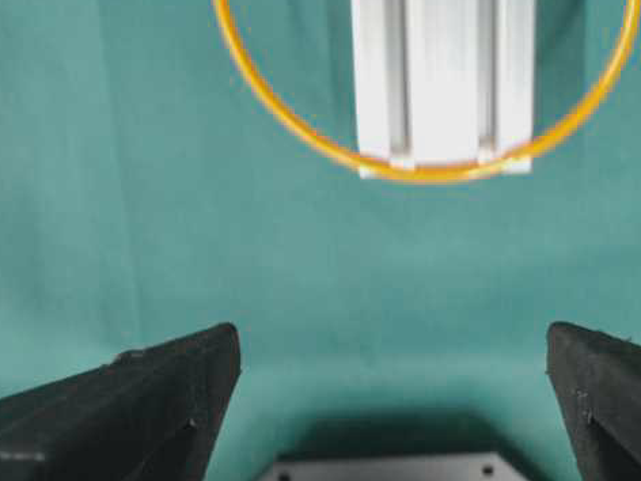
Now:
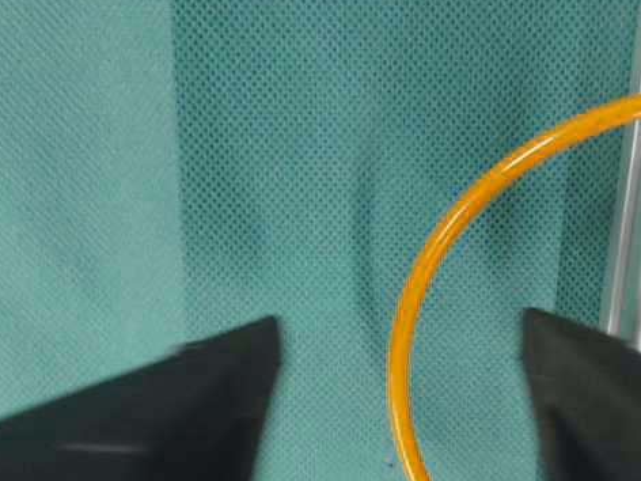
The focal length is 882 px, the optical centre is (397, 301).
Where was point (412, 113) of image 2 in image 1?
out of view
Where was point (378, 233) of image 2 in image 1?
out of view
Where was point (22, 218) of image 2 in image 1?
out of view
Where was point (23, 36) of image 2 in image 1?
out of view
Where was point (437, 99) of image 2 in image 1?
out of view
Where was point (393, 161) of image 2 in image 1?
out of view
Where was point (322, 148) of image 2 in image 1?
out of view
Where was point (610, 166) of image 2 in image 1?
out of view
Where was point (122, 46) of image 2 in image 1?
out of view
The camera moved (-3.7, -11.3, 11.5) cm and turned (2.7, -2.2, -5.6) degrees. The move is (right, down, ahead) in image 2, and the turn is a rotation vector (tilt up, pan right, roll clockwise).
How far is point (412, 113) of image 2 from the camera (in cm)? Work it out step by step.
Match in image 1: out of view, so can't triangulate
Depth ~ 18.0 cm
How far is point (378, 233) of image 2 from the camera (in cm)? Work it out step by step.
Match in image 1: out of view, so can't triangulate
Depth ~ 18.8 cm
